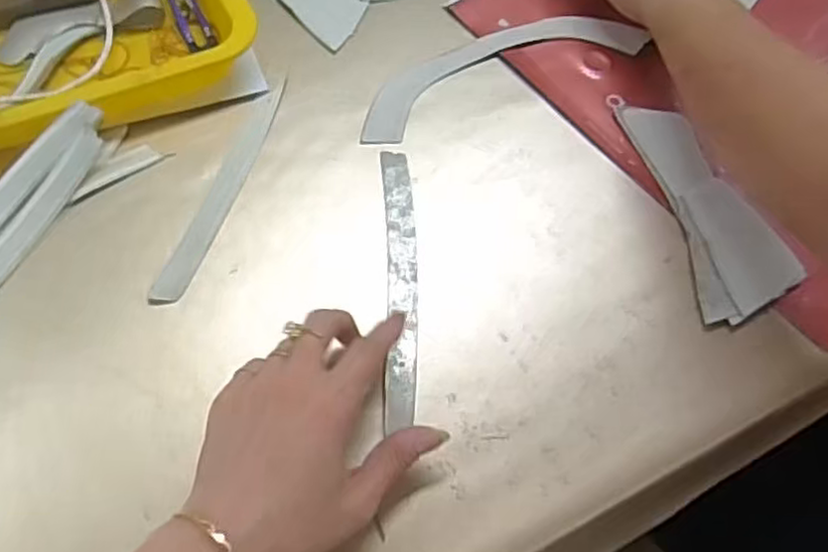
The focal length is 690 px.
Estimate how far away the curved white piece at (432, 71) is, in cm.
52.7
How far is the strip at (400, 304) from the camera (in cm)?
42.5
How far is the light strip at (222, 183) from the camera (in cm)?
45.9
